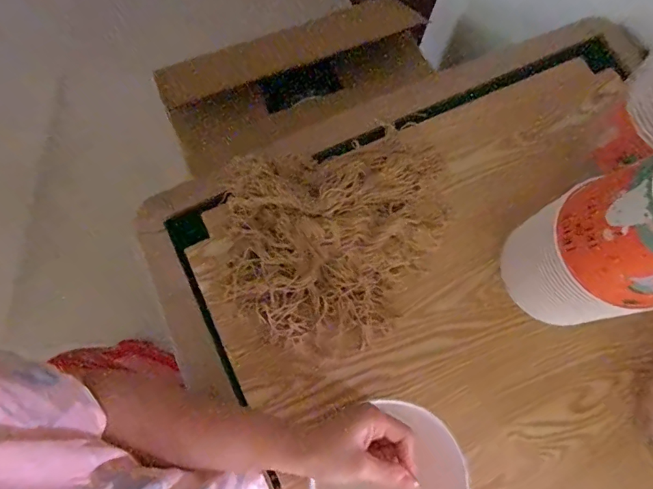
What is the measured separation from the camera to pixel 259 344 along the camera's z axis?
0.612 meters

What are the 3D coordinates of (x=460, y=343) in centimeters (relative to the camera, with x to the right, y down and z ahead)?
(19.4, 14.2, 63.3)

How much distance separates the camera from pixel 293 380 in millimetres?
609

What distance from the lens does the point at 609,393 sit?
0.614 meters

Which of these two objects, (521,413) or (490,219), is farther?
(490,219)

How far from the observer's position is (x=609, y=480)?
1.951 feet

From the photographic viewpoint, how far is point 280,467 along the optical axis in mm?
383

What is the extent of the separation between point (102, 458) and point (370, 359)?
1.215ft

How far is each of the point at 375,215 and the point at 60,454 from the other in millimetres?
456

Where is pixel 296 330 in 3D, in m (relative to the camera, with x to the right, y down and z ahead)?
(-0.041, 0.120, 0.615)

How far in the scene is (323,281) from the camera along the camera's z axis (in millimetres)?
610

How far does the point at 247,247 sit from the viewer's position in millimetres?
628

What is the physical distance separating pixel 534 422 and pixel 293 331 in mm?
355

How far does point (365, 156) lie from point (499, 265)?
0.261 m

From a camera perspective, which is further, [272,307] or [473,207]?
[473,207]

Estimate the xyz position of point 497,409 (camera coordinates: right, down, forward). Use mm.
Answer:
(236, 227, 605)

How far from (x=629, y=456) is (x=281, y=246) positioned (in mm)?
556

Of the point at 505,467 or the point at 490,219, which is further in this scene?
the point at 490,219

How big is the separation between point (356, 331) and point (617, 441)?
387 mm

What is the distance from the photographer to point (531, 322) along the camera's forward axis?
644mm

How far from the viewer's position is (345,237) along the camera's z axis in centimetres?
60.5
